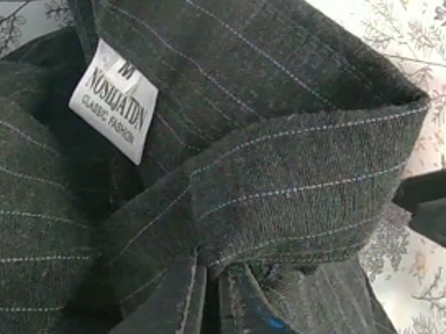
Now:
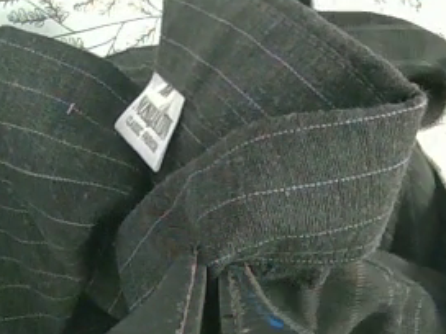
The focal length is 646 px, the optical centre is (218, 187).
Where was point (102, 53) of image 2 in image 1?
hidden
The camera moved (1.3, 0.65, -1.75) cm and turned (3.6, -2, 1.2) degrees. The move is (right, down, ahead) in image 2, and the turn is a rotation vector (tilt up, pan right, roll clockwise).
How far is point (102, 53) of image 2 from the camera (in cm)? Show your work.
In image 1: hidden, so can't triangulate
Estimated depth ≈ 28.5 cm
